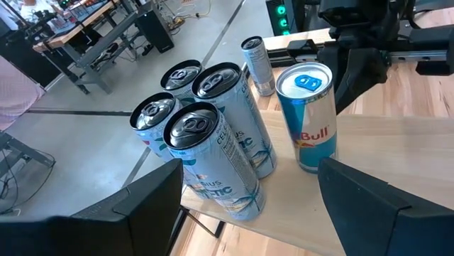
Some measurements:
- Hey, which is nearer the camera, the blue-and-silver canned beverage @ (305,84) or the small can @ (254,52)?
- the blue-and-silver canned beverage
- Determine the physical width of the blue-and-silver canned beverage @ (305,84). Spell it out.
- two inches
- Before I do anything, I need to know how wide the small can @ (254,52) is. Spell it out.
- two inches
- how long is the small can @ (254,52) actually, not in the image
Spell it out.
- six inches
